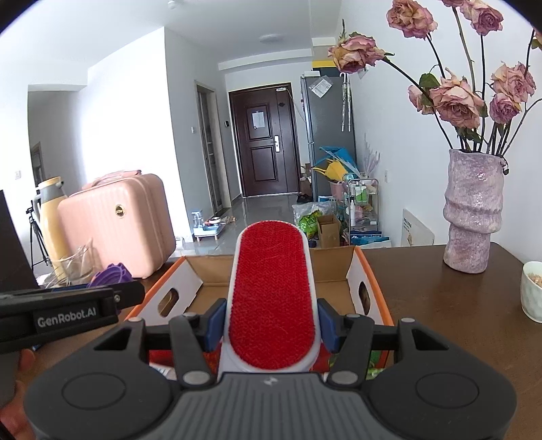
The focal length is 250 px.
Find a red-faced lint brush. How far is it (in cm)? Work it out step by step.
Pixel: (272, 294)
Edge pixels: (227, 299), (316, 294)
Apparent size = sqrt((316 - 227)^2 + (299 - 294)^2) = 89 px
Physical size ≈ 4.8 cm
Depth = focal length * physical size / apparent size = 250 * 4.8 / 89 = 13.5 cm
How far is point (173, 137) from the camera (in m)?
2.47
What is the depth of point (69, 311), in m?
0.09
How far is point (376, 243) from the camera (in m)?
1.61
